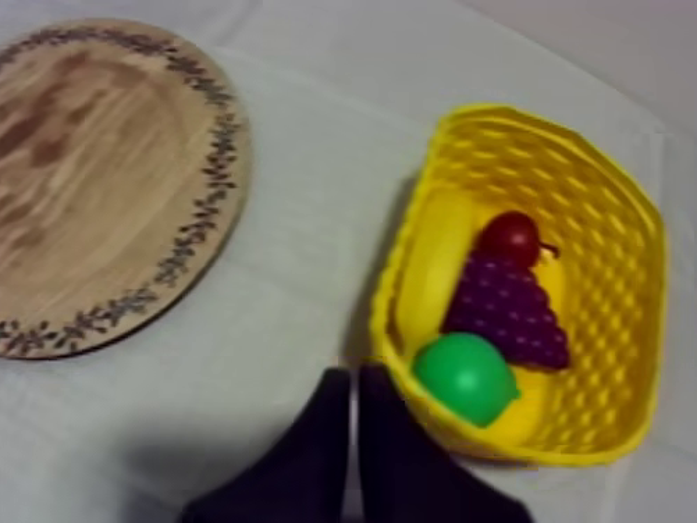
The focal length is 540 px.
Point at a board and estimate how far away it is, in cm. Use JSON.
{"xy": [67, 181], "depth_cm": 35.0}
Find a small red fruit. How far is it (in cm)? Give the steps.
Pixel: (508, 237)
Opposite edges: (512, 260), (525, 214)
Size in pixels = √((525 - 512)² + (260 - 214)²) = 48 px
Actual size ≈ 3.5 cm
Distance from the camera = focal length × actual size / size in pixels = 540 × 3.5 / 48 = 39.4 cm
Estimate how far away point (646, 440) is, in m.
0.381
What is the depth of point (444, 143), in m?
0.336
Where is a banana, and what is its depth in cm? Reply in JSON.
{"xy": [433, 264], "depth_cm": 33.2}
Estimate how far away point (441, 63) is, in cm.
48.5
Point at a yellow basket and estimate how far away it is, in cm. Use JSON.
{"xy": [594, 237], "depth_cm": 39.0}
